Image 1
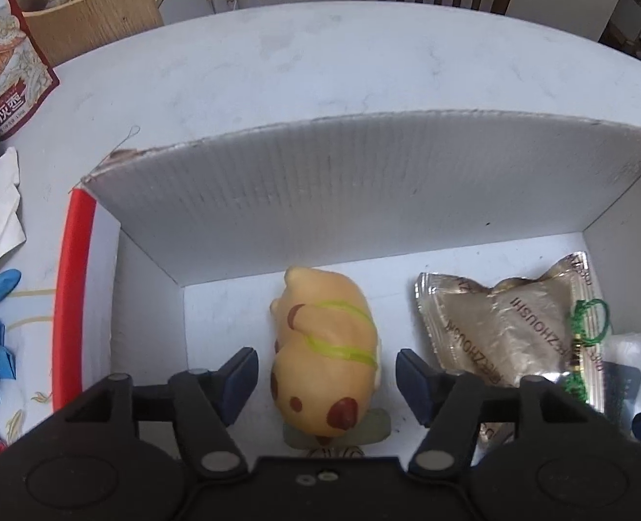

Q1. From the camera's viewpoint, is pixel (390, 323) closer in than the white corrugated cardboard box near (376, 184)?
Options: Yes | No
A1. No

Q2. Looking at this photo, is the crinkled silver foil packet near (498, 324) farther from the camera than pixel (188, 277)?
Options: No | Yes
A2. No

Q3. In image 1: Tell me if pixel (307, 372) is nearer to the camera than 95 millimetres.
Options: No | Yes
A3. No

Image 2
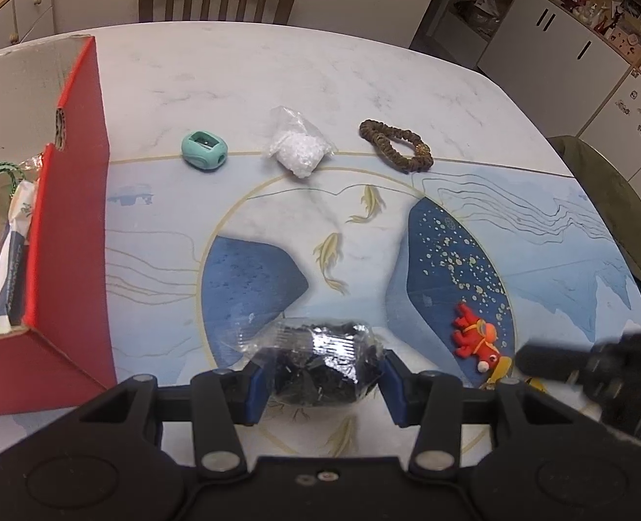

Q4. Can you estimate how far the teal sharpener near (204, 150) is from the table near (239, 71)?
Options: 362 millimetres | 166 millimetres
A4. 166 millimetres

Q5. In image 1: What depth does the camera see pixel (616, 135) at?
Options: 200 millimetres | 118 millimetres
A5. 118 millimetres

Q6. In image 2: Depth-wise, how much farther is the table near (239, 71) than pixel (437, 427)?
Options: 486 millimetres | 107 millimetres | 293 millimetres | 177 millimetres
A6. 293 millimetres

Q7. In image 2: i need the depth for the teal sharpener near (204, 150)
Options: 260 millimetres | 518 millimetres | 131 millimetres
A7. 260 millimetres

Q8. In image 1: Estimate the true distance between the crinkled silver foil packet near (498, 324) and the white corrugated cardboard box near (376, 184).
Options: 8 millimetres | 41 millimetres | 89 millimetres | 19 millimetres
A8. 89 millimetres

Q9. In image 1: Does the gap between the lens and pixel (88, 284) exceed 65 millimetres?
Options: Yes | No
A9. Yes

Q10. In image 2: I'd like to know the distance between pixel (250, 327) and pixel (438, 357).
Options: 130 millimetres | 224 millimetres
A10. 130 millimetres

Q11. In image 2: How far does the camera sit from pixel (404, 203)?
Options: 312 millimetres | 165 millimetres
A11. 312 millimetres

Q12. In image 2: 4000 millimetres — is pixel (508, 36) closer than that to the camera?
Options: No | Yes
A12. Yes

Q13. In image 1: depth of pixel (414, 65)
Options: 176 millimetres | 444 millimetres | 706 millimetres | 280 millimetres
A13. 280 millimetres

